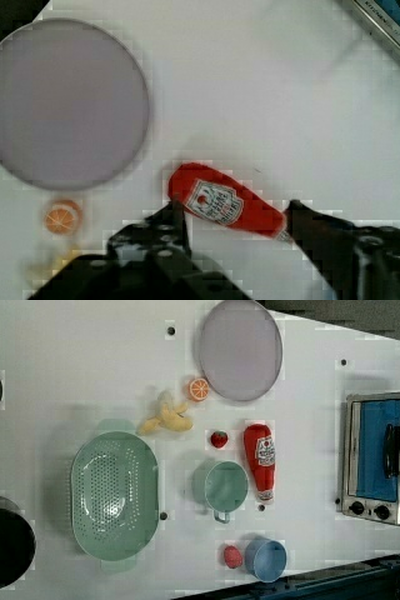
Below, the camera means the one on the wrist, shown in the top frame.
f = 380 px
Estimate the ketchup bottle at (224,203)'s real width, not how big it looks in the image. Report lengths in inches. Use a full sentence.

The ketchup bottle at (224,203) is approximately 2.6 in in width.

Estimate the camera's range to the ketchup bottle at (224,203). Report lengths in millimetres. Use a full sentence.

Measured from the camera, the ketchup bottle at (224,203) is 542 mm away.

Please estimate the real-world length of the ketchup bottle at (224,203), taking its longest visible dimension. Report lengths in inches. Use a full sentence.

The estimated length of the ketchup bottle at (224,203) is 6.9 in.

